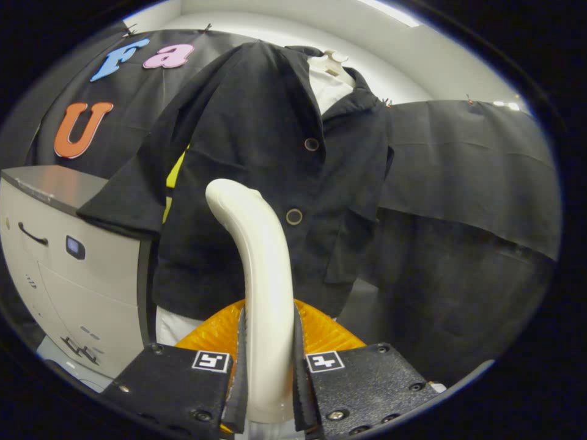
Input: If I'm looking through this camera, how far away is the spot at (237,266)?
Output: ~8.8 in.
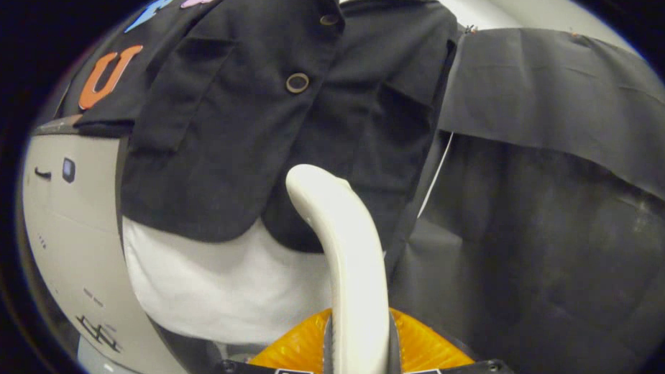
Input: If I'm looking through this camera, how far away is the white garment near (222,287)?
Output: ~7.7 in.
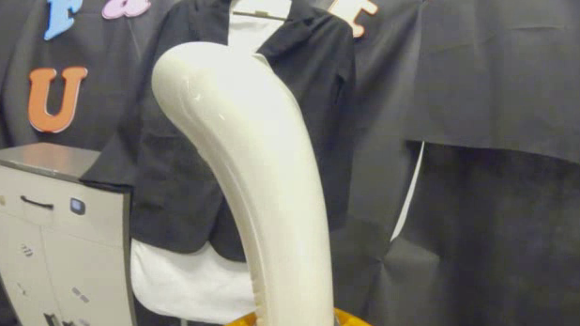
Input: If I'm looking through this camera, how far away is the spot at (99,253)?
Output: ~21.2 in.
